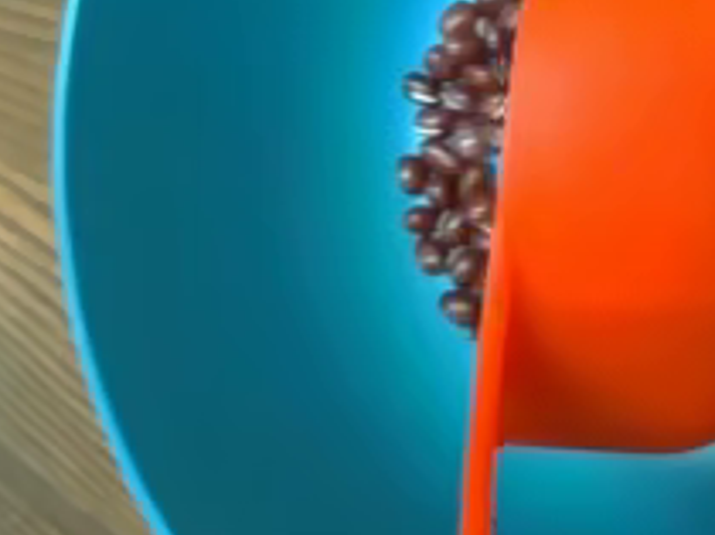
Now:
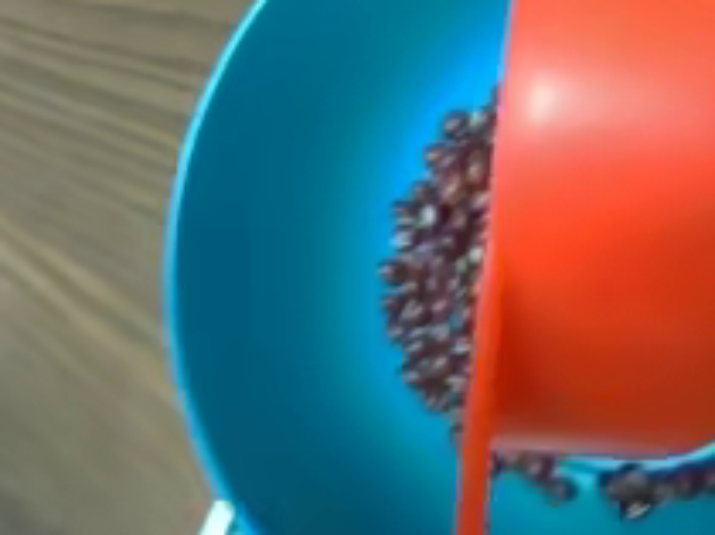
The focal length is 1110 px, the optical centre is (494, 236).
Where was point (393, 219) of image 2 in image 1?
[411, 98]
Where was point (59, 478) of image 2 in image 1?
[87, 455]
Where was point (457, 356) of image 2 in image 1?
hidden
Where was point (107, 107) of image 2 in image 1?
hidden
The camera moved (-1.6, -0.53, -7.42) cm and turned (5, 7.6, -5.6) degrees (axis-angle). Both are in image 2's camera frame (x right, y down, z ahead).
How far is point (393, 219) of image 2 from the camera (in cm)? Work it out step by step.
Match in image 1: (411, 98)
Lens distortion: small
With the camera's turn undone = (411, 98) rotated by (-5, -7.6, 5.6) degrees = (271, 179)
Disparity in x = 271 - 393 = -122 px
Pixels from centre = 271 - 494 = -223 px
Depth = (focal length * move right - pixels from centre * move ahead) / disparity = (1110 * (-1.6) - (-223) * (-7.42)) / (-122) = (-1776 - 1654.66) / (-122) = -3430.66 / (-122) = 28.1 cm
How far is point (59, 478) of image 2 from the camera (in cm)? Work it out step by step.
Match in image 1: (87, 455)
Lens distortion: small
With the camera's turn undone = (87, 455) rotated by (-5, -7.6, 5.6) degrees = (-127, 523)
Disparity in x = -127 - 59 = -186 px
Pixels from centre = -127 - 494 = -621 px
Depth = (focal length * move right - pixels from centre * move ahead) / disparity = (1110 * (-1.6) - (-621) * (-7.42)) / (-186) = (-1776 - 4607.82) / (-186) = -6383.82 / (-186) = 34.3 cm
